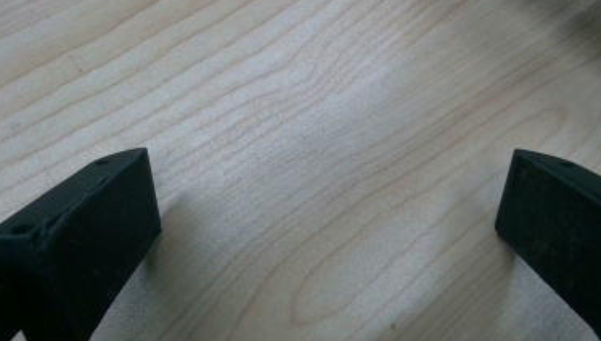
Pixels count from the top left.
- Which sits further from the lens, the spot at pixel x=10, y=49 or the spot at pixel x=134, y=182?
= spot at pixel x=10, y=49
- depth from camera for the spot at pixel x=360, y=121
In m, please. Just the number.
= 0.127
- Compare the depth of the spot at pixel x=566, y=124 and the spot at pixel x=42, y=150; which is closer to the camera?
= spot at pixel x=42, y=150
